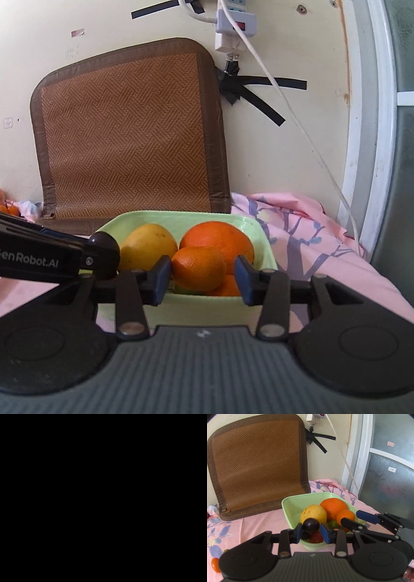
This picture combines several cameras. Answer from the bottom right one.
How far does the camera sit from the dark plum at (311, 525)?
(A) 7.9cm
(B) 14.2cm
(B) 14.2cm
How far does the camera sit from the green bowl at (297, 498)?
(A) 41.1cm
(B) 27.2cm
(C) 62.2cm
(B) 27.2cm
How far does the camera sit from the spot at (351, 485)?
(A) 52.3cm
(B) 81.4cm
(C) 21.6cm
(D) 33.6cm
(A) 52.3cm
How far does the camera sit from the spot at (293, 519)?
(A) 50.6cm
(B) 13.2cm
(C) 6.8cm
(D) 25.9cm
(D) 25.9cm
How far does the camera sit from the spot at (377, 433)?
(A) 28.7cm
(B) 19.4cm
(A) 28.7cm
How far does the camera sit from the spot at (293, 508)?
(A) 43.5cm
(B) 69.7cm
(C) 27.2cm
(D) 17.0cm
(C) 27.2cm
